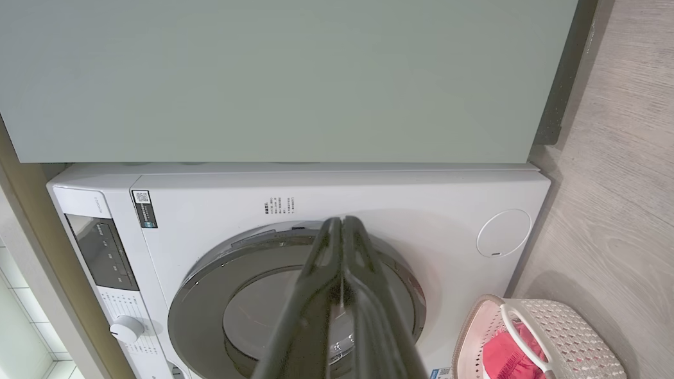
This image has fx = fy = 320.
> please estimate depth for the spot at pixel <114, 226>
Roughly 0.513 m.
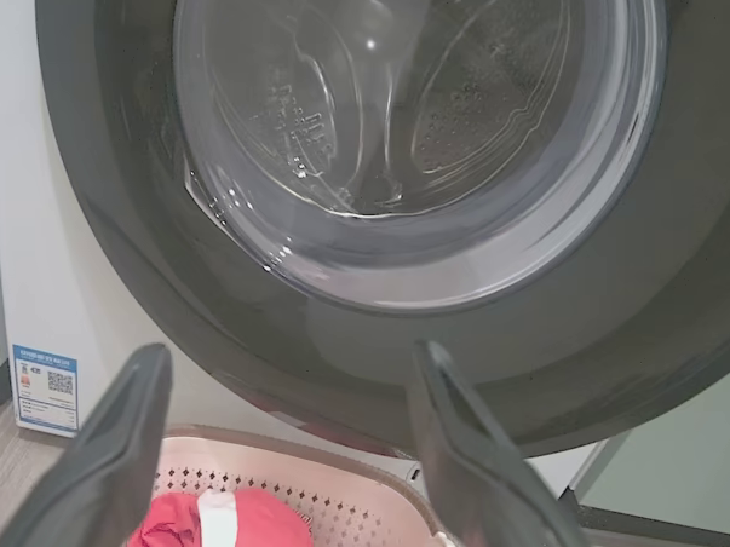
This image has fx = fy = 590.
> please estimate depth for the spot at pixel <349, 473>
Roughly 0.555 m.
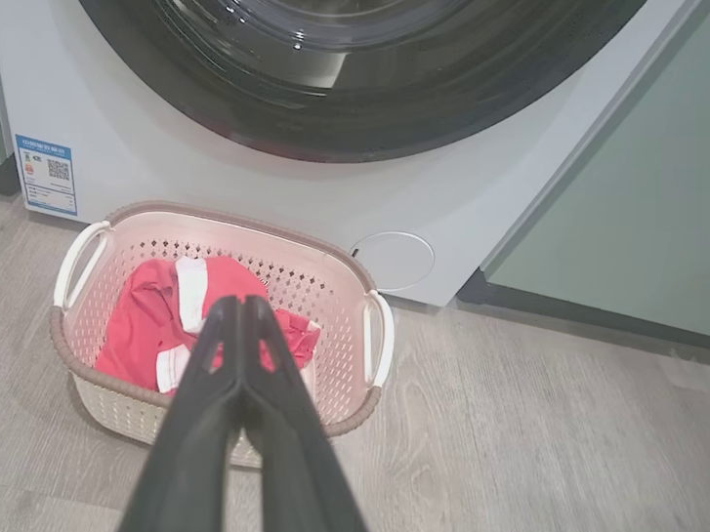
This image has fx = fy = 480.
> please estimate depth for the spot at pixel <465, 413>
Roughly 0.668 m.
